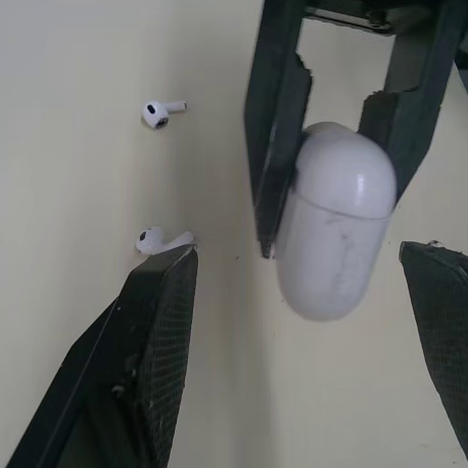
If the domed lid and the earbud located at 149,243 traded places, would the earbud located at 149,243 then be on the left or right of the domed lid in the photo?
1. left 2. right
2
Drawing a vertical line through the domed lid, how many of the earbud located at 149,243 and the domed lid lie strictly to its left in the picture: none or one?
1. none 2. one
2
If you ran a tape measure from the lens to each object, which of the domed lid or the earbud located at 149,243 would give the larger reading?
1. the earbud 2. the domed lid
1
